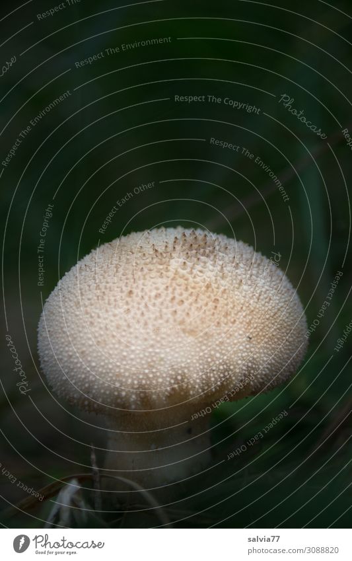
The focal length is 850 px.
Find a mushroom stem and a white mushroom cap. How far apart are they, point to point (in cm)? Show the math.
Mushroom stem: pixel (156, 447), depth ≈ 16.3 cm
White mushroom cap: pixel (169, 322), depth ≈ 14.7 cm
Gap across the image ≈ 2.5 cm
Depth gap = 16.3 - 14.7 = 1.6 cm
Total distance = √(gap across the image² + depth gap²) = √(2.5² + 1.6²) = 3.0 cm
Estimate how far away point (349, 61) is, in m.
0.19
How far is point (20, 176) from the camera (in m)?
0.19
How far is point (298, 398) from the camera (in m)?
0.19
